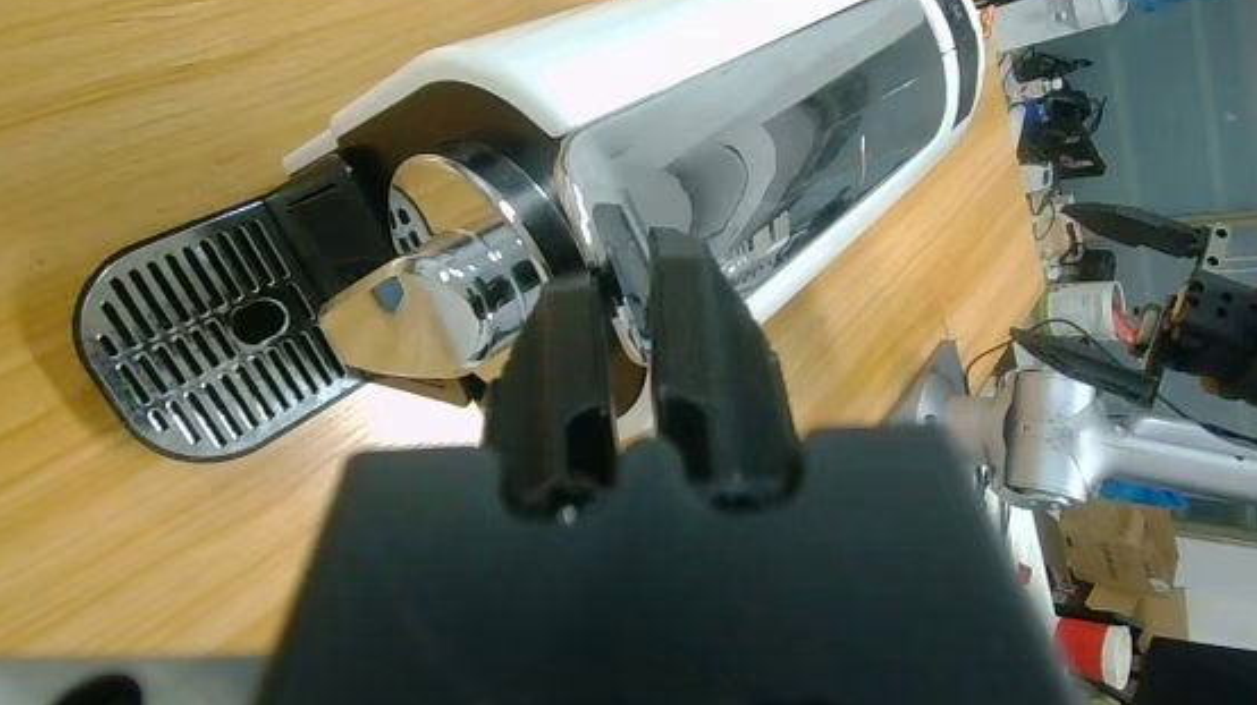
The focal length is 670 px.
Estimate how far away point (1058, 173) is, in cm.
215.2
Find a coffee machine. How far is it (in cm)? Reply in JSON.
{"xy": [749, 107], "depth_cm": 16.5}
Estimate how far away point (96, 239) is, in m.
0.25
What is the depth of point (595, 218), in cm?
13.6
